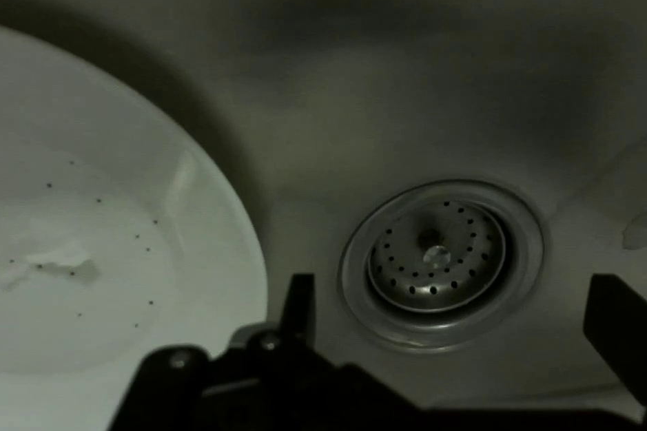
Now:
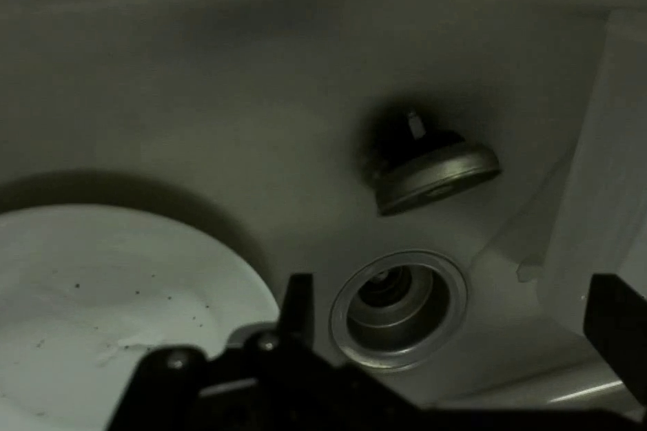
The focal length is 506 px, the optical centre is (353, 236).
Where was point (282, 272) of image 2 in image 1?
[271, 190]
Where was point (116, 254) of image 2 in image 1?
[6, 116]
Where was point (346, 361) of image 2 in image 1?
[359, 329]
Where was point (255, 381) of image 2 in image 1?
on the gripper
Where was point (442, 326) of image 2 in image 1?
[499, 298]
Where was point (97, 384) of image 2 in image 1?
[5, 314]
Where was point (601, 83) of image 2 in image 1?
out of view
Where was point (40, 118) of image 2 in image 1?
out of view
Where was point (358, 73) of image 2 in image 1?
out of view
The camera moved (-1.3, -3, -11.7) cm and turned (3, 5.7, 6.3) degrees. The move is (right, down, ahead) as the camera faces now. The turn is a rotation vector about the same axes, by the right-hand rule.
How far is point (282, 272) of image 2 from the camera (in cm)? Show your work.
Match in image 1: (271, 190)
Lens distortion: small
Corrected for the turn = (271, 190) rotated by (-3, -5.7, -6.3) degrees = (216, 228)
Shift in x = 216 - 282 = -66 px
Pixels from centre = 216 - 353 = -137 px
Depth = (focal length · move right - pixels from centre · move ahead) / shift = (506 · (-1.3) - (-137) · (-11.7)) / (-66) = (-657.8 - 1602.9) / (-66) = -2260.7 / (-66) = 34.3 cm
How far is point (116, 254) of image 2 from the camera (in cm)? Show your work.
Match in image 1: (6, 116)
Lens distortion: small
Corrected for the turn = (6, 116) rotated by (-3, -5.7, -6.3) degrees = (-81, 179)
Shift in x = -81 - 116 = -197 px
Pixels from centre = -81 - 353 = -434 px
Depth = (focal length · move right - pixels from centre · move ahead) / shift = (506 · (-1.3) - (-434) · (-11.7)) / (-197) = (-657.8 - 5077.8) / (-197) = -5735.6 / (-197) = 29.1 cm
